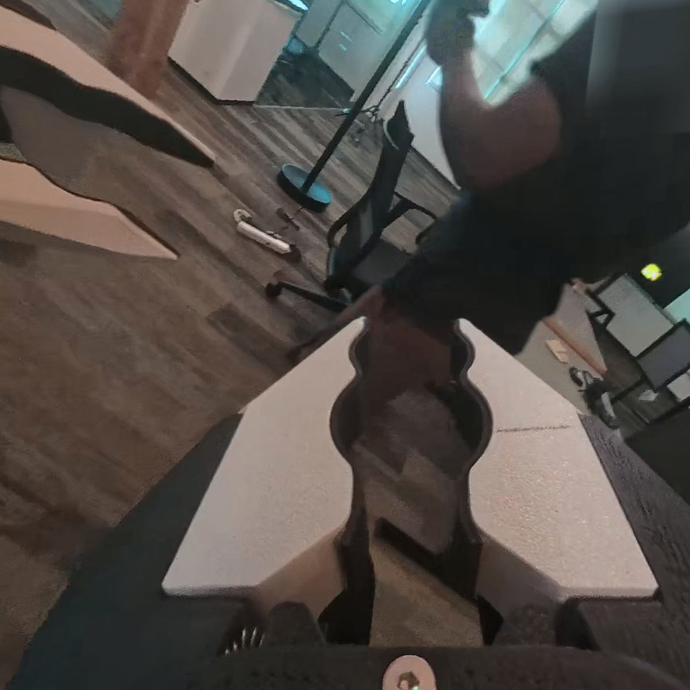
Input: Of pixel (x=119, y=46) and pixel (x=145, y=126), which has the smaller depth? Reply in plain English.
Output: Pixel (x=145, y=126) is in front.
Input: Work out how far pixel (x=365, y=440) is from the camera's viewpoint. Reply in plain English.
Output: Approximately 6.3 ft.
Input: Please compute the straight-line distance between pixel (x=145, y=126) and pixel (x=271, y=45). Reply in plain English.
Output: roughly 12.3 ft
Input: Which lies at the greater depth: pixel (x=271, y=45) or pixel (x=362, y=176)? Reply in plain English.
Output: Pixel (x=362, y=176), by depth.
Input: Which object has the greater depth, pixel (x=391, y=284) or pixel (x=69, y=172)? Reply in plain English.
Output: I'd go with pixel (x=391, y=284).
Input: Find the distance between pixel (x=391, y=284) and pixel (x=69, y=172). Reply in plain English.
Output: Roughly 2.4 ft.
